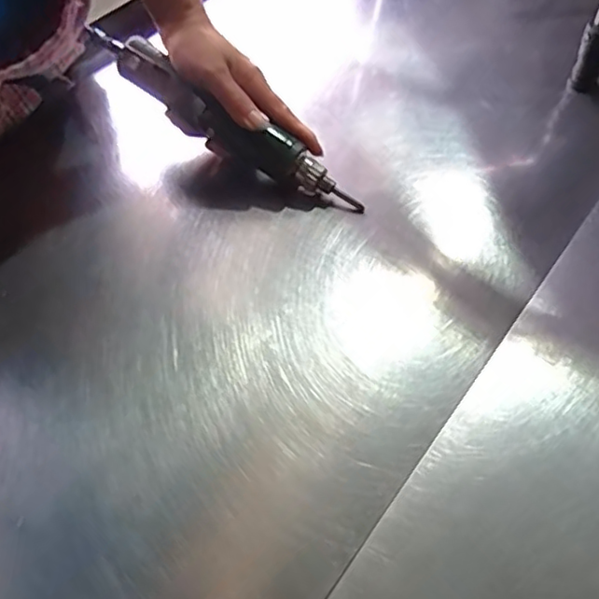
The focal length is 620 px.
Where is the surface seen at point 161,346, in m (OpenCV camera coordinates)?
(-0.101, 0.035, 0.452)

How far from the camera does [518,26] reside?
0.706m

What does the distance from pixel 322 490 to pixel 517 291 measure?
22.5 centimetres

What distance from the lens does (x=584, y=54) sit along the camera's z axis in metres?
0.613

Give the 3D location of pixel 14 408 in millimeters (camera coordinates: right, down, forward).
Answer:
(-200, 76, 430)

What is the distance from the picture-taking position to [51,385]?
44.0 cm

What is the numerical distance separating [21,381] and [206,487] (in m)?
0.162

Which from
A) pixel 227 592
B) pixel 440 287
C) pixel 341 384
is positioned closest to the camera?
pixel 227 592

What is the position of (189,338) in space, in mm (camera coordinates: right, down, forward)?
(-81, 29, 457)

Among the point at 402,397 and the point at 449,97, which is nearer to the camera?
the point at 402,397

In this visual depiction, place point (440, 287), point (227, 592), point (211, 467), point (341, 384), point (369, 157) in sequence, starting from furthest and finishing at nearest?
point (369, 157) → point (440, 287) → point (341, 384) → point (211, 467) → point (227, 592)

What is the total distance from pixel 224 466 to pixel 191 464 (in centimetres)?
2.2

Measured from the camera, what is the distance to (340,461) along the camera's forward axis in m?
0.404

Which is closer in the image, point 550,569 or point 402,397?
point 550,569

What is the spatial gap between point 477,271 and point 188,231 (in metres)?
0.241

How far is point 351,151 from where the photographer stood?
1.920ft

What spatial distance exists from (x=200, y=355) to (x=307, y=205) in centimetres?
18.0

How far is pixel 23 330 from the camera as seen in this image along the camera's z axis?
46.8cm

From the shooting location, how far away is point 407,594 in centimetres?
35.5

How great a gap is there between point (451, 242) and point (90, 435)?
32.1 cm

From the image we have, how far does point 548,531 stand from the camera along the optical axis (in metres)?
0.377

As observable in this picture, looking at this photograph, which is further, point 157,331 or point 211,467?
point 157,331

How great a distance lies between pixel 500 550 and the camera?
0.371m
